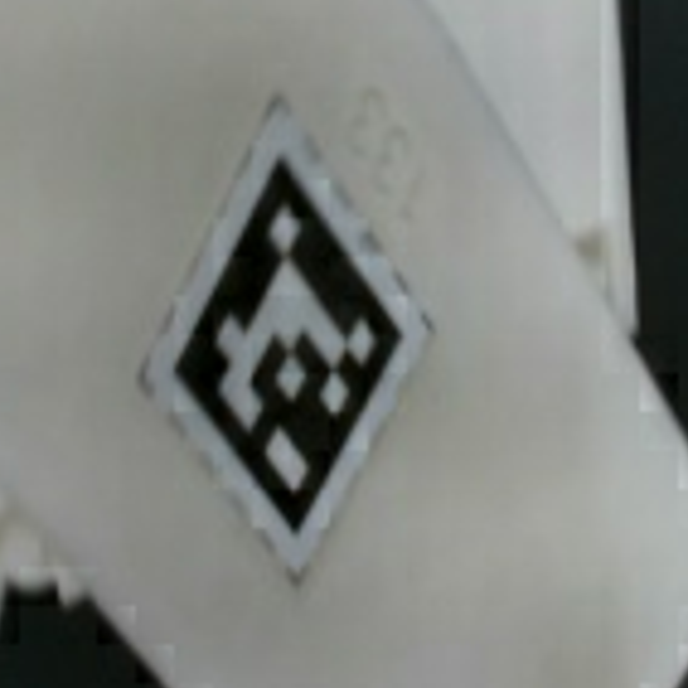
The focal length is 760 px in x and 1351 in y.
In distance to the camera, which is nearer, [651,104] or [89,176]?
[89,176]

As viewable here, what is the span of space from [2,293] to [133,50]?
21 millimetres

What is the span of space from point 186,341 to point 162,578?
1.8 cm

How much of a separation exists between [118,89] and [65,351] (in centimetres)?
1.8

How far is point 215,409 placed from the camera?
91 mm

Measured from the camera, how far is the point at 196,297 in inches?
3.45

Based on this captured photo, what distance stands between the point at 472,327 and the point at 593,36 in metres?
0.049

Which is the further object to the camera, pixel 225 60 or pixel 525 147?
pixel 525 147

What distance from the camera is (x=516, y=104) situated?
4.94 inches

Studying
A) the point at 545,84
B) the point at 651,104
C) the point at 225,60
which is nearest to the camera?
the point at 225,60

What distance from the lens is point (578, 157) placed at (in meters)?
0.129

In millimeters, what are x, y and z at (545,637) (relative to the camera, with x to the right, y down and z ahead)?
(27, 22, 103)

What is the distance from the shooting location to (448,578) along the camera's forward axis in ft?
0.326

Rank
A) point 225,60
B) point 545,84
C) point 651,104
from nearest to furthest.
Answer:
point 225,60
point 545,84
point 651,104

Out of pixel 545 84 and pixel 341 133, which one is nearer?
pixel 341 133

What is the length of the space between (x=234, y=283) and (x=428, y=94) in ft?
0.083

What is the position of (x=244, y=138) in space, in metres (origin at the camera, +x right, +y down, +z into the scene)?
(-0.011, -0.013, 0.085)

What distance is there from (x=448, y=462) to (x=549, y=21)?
0.051 metres

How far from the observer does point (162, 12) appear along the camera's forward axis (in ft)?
0.267

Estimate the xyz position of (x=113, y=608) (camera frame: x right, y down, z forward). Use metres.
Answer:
(-0.028, 0.018, 0.093)

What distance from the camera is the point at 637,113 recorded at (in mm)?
270

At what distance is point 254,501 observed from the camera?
9.3 centimetres

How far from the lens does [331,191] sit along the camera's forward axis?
0.287ft
